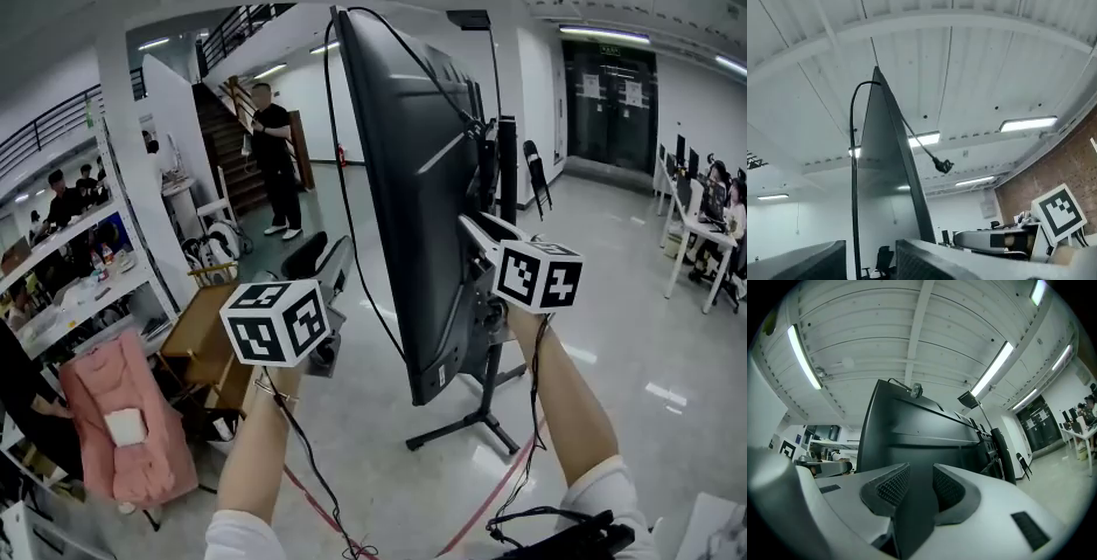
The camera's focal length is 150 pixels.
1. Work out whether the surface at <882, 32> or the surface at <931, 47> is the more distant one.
the surface at <931, 47>
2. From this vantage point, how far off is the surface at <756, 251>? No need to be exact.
1.7 meters
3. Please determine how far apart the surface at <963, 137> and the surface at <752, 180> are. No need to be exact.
5.2 meters
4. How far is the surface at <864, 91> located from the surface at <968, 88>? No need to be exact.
1.3 meters
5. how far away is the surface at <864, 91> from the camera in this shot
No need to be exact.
1.6 meters
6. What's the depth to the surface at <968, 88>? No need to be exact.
2.0 meters
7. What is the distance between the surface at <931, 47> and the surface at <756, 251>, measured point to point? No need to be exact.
6.1 meters
